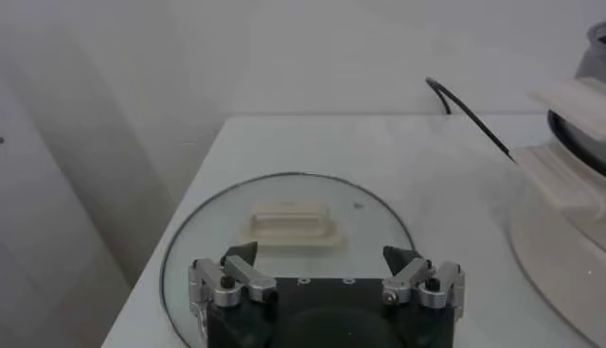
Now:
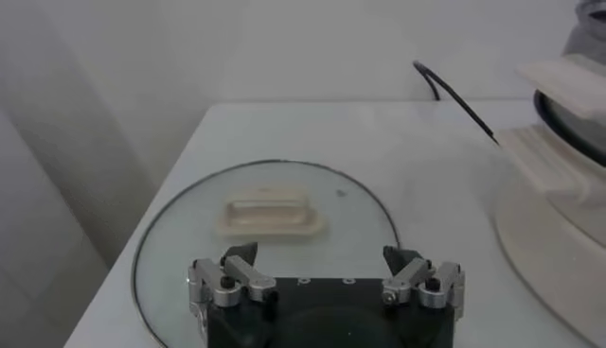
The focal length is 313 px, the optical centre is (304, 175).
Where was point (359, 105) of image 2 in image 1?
[373, 119]
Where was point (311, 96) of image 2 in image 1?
[326, 111]
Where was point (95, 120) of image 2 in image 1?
[117, 132]
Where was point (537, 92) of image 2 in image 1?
[550, 112]
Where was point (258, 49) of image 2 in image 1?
[275, 66]
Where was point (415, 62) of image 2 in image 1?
[427, 79]
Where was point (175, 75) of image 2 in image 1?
[196, 90]
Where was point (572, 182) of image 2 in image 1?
[588, 198]
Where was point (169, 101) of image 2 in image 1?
[189, 115]
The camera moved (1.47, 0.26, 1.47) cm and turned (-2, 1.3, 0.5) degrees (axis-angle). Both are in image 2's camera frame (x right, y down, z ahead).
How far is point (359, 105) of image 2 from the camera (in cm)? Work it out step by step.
In image 1: (373, 119)
Lens distortion: small
With the camera's turn undone = (373, 119) rotated by (2, -1.3, -0.5) degrees = (365, 107)
Disparity in x = 365 - 359 = 6 px, too small to triangulate
Depth by eye ≈ 58.4 cm
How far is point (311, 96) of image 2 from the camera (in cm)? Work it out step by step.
In image 1: (326, 111)
Lens distortion: small
With the camera's turn undone = (326, 111) rotated by (2, -1.3, -0.5) degrees = (318, 99)
Disparity in x = 318 - 311 = 7 px, too small to triangulate
Depth by eye ≈ 60.0 cm
